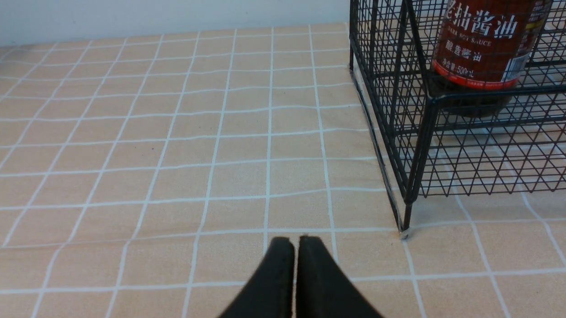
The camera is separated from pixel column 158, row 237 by 12.2 in.
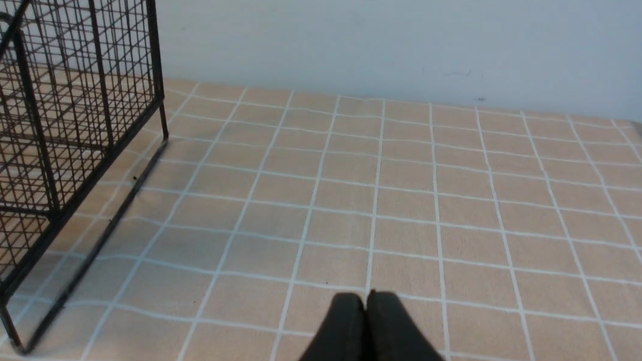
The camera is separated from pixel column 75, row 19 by 23.3 in.
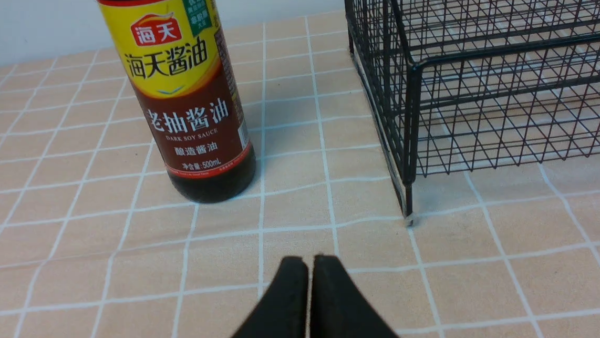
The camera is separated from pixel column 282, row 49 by 20.7 in.
